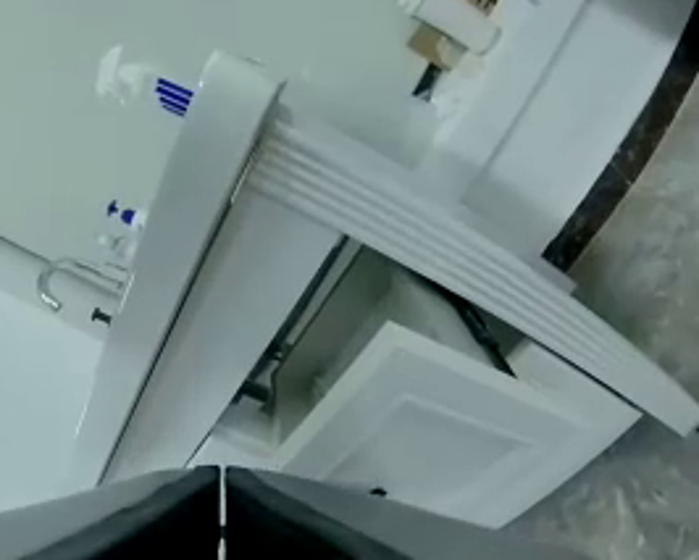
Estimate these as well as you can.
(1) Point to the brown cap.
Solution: brown cap not found
(2) Point to the sink cabinet.
Solution: (448, 411)
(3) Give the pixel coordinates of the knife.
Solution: no knife in view
